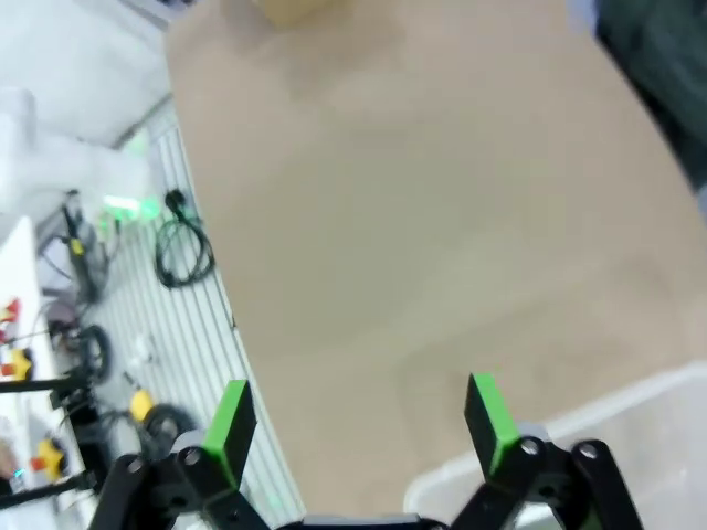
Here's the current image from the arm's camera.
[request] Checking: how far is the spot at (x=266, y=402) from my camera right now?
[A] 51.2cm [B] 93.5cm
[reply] [A]
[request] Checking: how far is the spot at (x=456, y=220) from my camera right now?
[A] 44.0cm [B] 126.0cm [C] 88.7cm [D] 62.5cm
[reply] [A]
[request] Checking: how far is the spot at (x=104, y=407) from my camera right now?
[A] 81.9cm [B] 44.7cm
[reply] [A]
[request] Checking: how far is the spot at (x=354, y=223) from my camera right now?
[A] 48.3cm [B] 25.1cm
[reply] [A]
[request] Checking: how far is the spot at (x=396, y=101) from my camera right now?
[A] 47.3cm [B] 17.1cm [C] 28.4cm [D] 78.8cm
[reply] [A]
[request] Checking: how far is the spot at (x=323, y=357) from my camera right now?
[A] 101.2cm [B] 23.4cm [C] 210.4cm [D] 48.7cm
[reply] [D]
